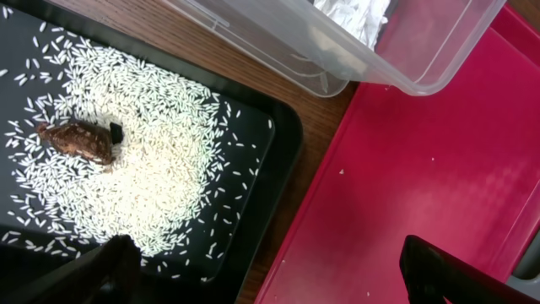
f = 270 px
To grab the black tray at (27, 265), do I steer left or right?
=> Left.
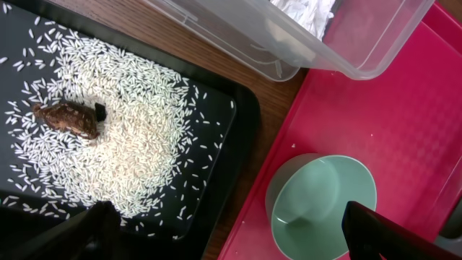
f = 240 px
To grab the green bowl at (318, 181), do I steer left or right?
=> Right.
